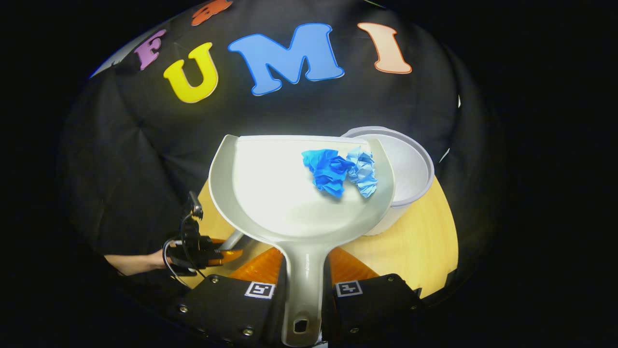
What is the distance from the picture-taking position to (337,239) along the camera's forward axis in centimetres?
12.7

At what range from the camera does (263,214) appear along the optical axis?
5.95 inches

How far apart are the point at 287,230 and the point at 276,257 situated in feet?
0.131

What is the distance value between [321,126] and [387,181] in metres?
0.458

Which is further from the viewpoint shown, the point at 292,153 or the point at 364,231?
the point at 292,153

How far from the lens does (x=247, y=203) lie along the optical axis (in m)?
0.154

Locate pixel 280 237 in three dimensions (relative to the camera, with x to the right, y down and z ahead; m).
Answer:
(-0.027, 0.063, 0.134)

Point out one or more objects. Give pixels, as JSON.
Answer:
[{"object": "garbage bin", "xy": [410, 169]}]

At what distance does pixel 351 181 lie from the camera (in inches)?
6.66

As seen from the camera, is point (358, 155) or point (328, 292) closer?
point (328, 292)

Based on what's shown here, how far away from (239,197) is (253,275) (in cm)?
9.9

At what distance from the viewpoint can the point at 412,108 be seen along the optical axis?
461 mm

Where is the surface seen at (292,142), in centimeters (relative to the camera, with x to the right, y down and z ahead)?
(-2.1, -5.0, 18.5)

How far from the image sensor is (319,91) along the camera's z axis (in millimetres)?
444

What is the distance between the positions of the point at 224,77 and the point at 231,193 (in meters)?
0.477

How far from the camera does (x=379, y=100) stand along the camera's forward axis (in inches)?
18.09

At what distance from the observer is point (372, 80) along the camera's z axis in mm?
401

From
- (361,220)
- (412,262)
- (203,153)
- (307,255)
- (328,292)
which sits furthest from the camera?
(203,153)
